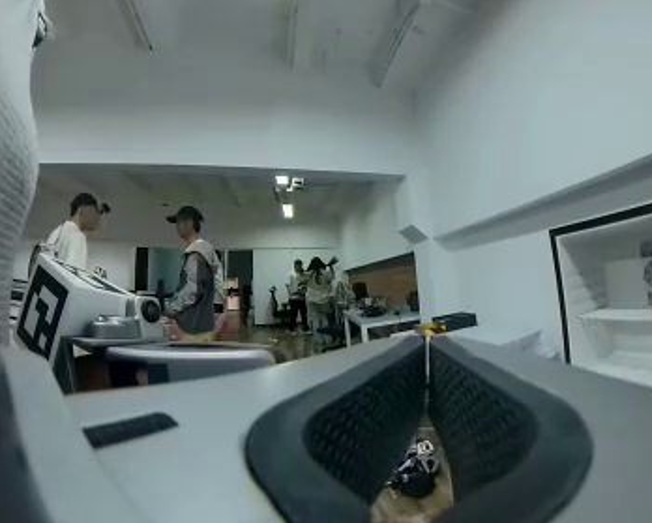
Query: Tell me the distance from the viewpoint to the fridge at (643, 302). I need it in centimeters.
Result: 47.8 centimeters.
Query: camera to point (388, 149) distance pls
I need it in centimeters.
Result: 266.8 centimeters.
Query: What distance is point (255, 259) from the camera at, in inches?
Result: Close to 244.9 inches.
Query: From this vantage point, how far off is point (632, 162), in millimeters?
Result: Close to 638 millimeters.
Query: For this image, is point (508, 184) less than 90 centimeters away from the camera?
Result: No
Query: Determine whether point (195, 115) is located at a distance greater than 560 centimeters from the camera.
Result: No
